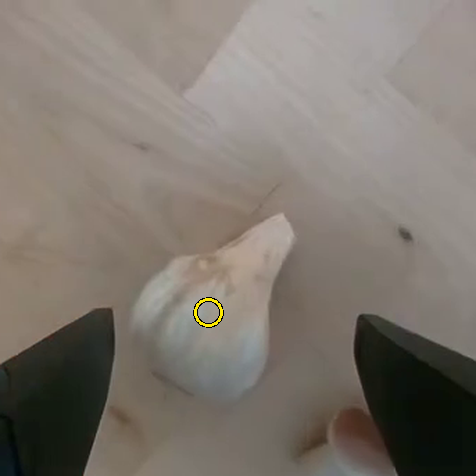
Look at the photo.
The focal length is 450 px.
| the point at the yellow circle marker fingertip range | 2.9 centimeters |
